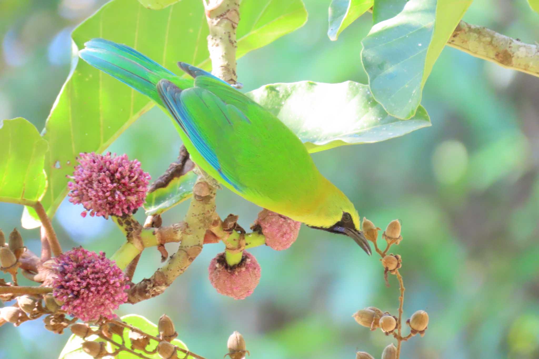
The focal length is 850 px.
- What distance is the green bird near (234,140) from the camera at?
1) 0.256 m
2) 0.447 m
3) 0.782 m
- 2)
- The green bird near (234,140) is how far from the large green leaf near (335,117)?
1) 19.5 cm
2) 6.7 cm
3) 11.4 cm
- 2)
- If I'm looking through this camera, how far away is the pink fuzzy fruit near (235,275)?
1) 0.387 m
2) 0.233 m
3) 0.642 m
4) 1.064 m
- 1)
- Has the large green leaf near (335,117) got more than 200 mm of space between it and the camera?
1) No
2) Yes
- 2)
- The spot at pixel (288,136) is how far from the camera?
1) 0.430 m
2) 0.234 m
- 1)
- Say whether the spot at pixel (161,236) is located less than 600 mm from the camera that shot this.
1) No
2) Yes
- 2)
